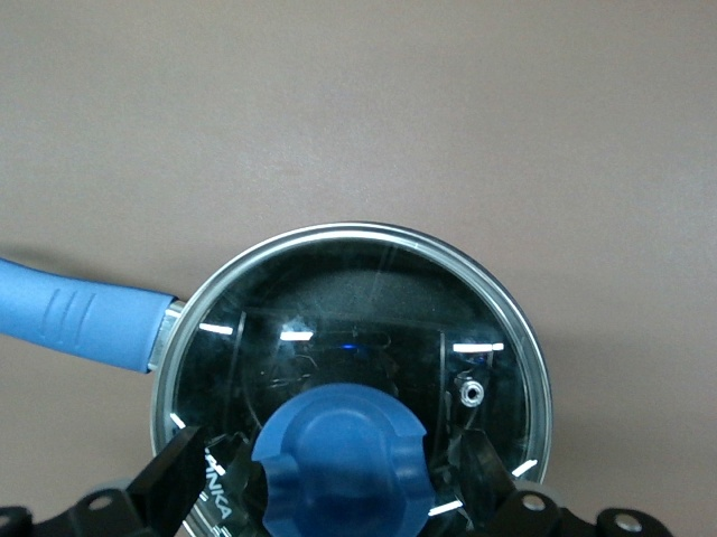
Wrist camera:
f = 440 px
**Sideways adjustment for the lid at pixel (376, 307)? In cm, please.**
right by 1.7

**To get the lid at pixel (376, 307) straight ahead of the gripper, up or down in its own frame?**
up

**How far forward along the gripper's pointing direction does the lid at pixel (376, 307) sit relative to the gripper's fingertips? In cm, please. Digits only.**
2.8

